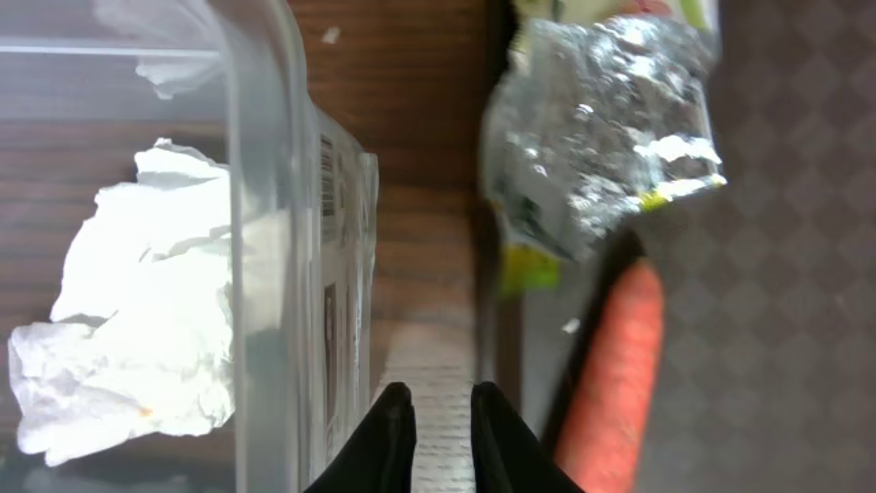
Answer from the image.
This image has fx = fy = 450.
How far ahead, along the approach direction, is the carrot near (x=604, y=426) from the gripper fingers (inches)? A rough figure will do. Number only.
1
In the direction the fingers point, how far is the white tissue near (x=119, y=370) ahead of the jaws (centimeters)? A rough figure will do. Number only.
4
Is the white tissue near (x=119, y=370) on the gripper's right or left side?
left
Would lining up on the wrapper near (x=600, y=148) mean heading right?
Yes.
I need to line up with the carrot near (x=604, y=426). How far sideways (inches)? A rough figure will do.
2 to the right
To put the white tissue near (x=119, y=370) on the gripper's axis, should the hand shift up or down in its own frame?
down
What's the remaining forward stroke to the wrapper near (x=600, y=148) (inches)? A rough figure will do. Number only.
2
